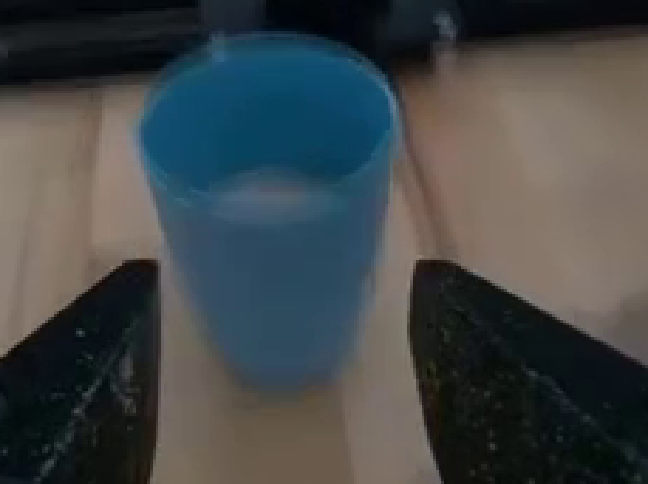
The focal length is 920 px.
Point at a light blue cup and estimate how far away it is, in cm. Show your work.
Location: (273, 117)
Opposite edges: (228, 360), (286, 34)
Apparent size = √((286 − 228)² + (360 − 34)²) = 331 px
Actual size ≈ 10.3 cm
Depth = focal length × actual size ÷ apparent size = 920 × 10.3 ÷ 331 = 28.6 cm
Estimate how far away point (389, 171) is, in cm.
26.1
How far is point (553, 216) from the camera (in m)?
0.361
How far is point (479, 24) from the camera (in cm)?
44.6
